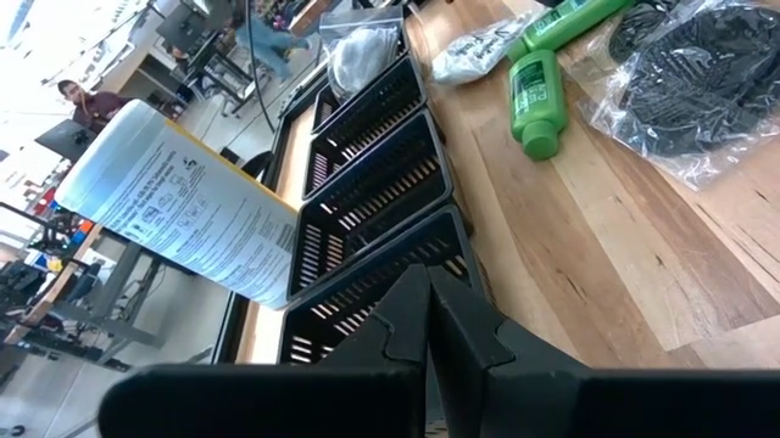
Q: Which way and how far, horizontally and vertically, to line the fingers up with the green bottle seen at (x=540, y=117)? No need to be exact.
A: 4 in to the right, 1 in up
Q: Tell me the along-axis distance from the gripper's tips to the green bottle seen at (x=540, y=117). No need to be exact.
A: 7 in
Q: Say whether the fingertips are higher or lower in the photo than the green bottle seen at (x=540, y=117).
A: lower
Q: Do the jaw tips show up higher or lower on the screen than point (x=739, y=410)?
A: higher
